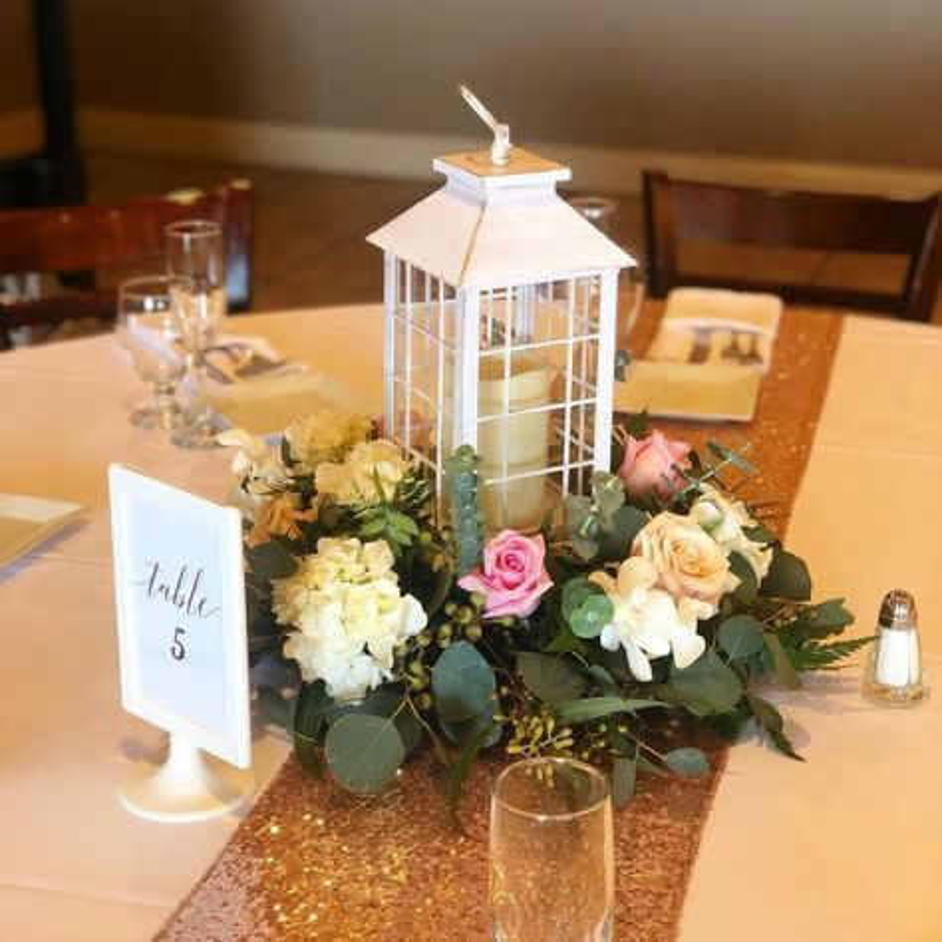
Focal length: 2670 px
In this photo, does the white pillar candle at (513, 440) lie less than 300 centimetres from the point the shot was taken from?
Yep
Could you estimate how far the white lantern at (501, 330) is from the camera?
I'd estimate 195 centimetres.
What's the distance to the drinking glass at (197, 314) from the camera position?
Roughly 257 centimetres.
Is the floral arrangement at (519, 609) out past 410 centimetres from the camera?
Nope
